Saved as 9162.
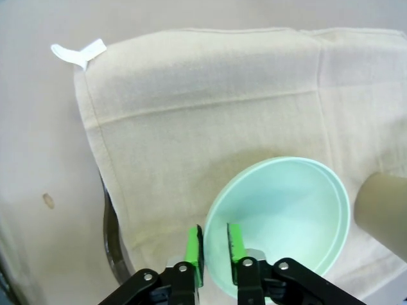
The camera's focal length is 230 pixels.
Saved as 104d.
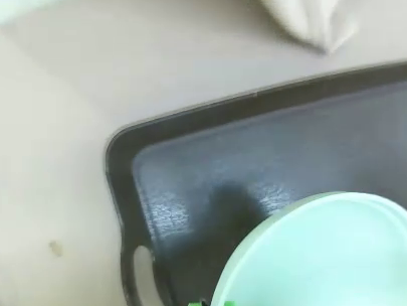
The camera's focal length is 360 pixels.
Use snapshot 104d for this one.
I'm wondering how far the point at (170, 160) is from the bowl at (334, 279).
The distance is about 7.5 inches.
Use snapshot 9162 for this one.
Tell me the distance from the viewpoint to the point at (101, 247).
That's 7.1 inches.
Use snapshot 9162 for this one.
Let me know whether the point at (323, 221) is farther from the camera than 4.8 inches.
yes
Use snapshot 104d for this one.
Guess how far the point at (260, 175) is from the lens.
It's about 13.0 inches away.
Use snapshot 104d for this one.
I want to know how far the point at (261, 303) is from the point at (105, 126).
The distance is about 8.5 inches.
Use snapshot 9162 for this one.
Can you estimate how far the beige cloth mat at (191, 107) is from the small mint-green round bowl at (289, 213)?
roughly 4.3 inches
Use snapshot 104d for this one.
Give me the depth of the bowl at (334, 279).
The bowl at (334, 279) sits about 6.3 inches away.
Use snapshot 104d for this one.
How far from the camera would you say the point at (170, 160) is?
12.6 inches or so.
